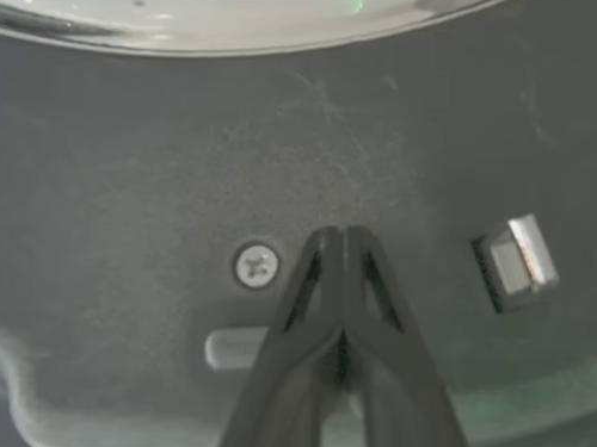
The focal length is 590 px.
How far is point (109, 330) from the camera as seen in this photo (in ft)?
0.44

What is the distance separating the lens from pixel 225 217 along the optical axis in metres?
0.14

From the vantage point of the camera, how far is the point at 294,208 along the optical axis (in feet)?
0.47

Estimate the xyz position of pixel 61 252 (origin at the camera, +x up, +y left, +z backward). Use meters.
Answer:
(-0.007, 0.057, -0.143)

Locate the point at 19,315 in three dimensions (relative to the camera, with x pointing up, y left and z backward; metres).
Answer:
(-0.021, 0.065, -0.138)

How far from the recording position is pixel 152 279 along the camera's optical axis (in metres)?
0.14

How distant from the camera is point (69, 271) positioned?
0.14m

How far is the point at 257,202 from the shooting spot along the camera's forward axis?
5.75 inches

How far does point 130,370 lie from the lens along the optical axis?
132mm

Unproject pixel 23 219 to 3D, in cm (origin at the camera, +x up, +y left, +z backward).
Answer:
(0.1, 6.8, -14.8)

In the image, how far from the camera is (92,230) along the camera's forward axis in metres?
0.14

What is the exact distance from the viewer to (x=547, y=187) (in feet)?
0.46
